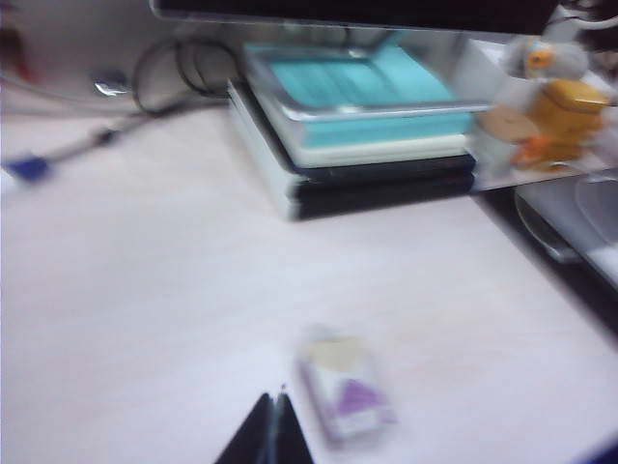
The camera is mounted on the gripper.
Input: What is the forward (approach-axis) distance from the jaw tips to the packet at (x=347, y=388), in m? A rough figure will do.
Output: I'd say 0.18 metres.
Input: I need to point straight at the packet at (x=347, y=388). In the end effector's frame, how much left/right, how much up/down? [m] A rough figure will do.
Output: Move 0.03 metres to the right and 0.20 metres down.
